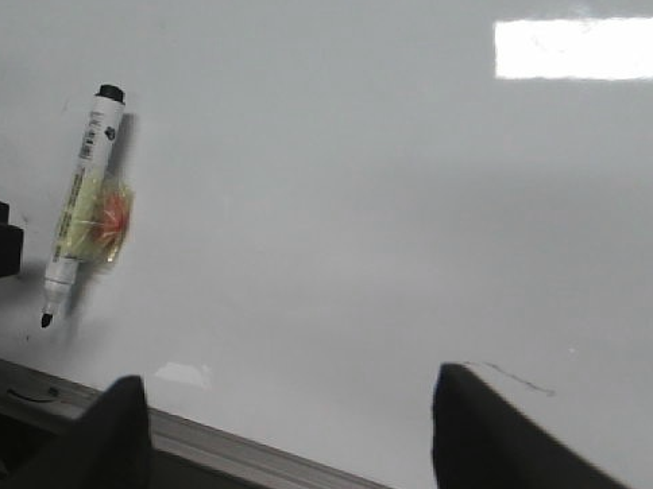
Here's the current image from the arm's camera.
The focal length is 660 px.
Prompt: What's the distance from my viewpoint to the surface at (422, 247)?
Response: 29.6 cm.

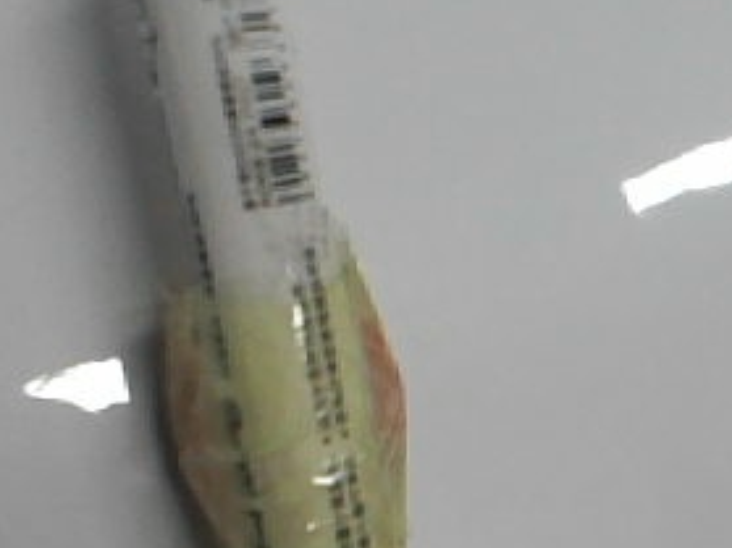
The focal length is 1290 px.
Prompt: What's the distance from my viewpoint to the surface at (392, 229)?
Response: 17.9 cm.

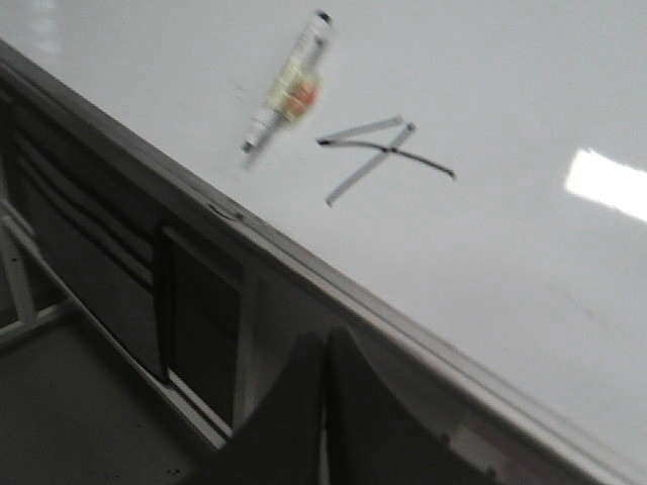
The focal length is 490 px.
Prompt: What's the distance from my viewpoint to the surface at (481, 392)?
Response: 27.3 cm.

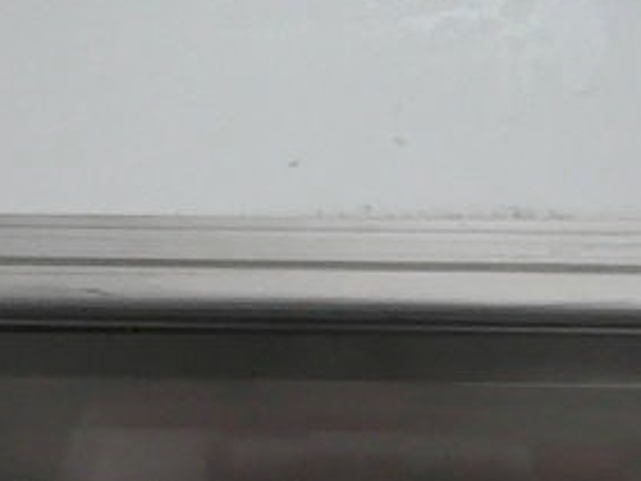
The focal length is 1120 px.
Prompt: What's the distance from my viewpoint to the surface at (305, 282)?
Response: 22.7 cm.

